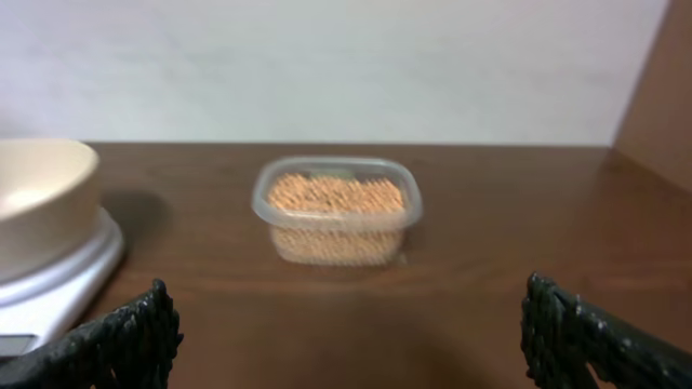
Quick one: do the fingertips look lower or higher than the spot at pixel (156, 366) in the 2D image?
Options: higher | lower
higher
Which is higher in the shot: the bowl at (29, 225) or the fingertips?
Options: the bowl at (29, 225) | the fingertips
the bowl at (29, 225)
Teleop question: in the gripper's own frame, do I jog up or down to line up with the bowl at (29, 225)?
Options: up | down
down
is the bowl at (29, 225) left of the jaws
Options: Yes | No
Yes
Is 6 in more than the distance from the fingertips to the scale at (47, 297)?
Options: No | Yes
No
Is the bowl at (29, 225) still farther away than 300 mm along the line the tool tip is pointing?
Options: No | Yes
No
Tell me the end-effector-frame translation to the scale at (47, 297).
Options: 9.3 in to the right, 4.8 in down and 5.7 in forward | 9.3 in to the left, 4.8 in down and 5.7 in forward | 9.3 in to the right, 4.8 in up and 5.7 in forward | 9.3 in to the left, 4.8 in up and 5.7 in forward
9.3 in to the left, 4.8 in down and 5.7 in forward
